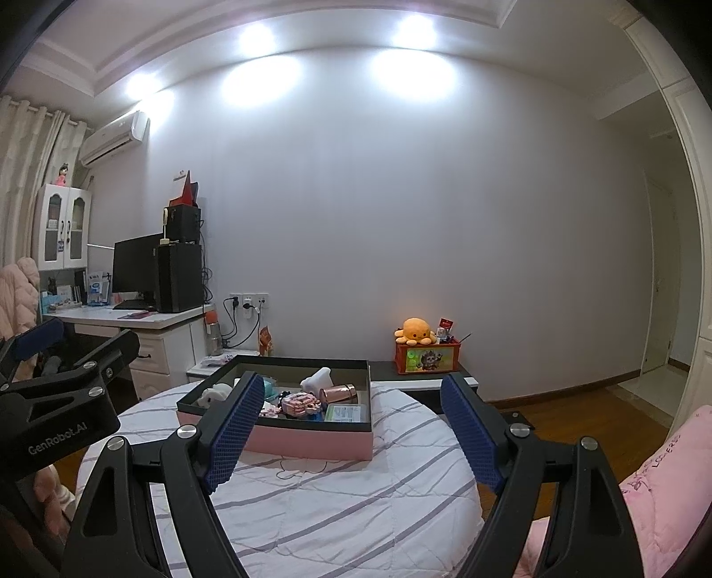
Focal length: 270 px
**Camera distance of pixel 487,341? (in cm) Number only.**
157.2

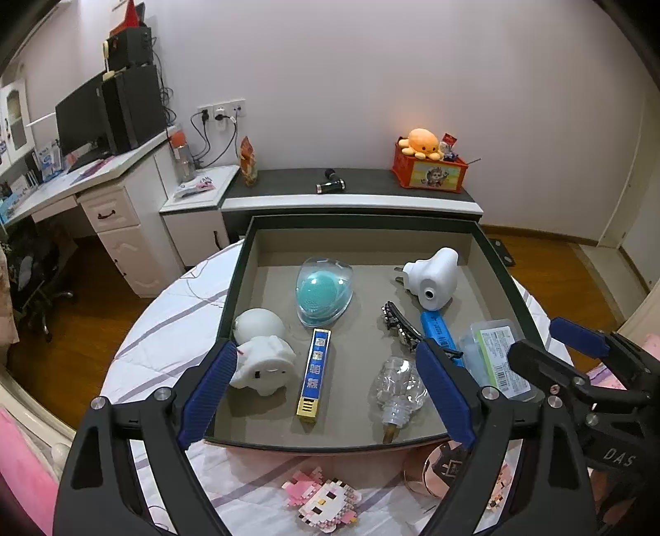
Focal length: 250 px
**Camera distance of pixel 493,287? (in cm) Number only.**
24.4

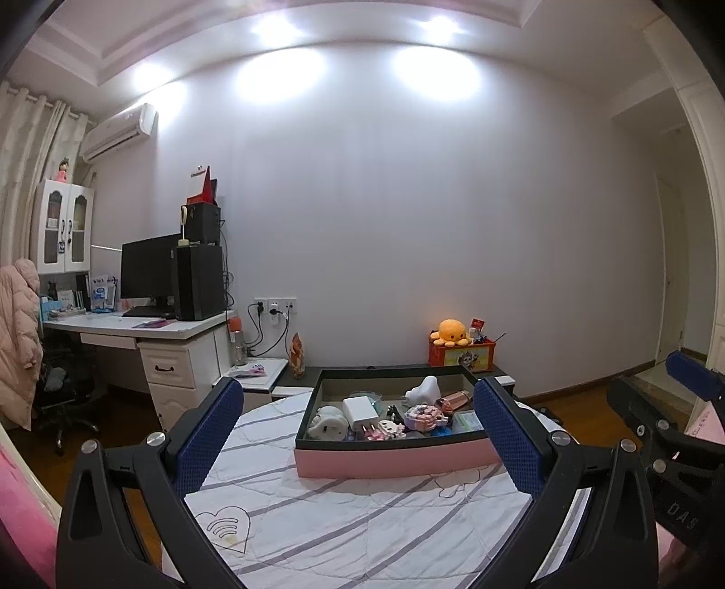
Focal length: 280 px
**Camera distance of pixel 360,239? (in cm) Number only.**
149.2

